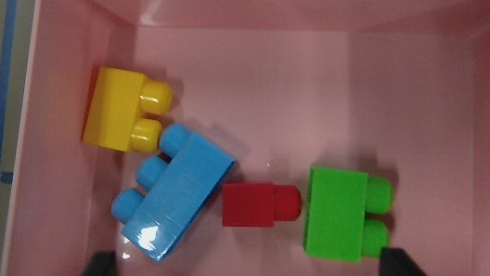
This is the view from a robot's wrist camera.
<question>An arrow in the image starts at the green brick at pixel column 340, row 199 and ends at the red block at pixel column 250, row 203. Ignoring vertical movement, which way does it point, right or left?</question>
<answer>left</answer>
<question>If the red block at pixel column 250, row 203 and the green brick at pixel column 340, row 199 were swept leftward together in the camera's view, which of the red block at pixel column 250, row 203 or the green brick at pixel column 340, row 199 would be at the back, liable to be bumped from behind?</question>
<answer>the green brick</answer>
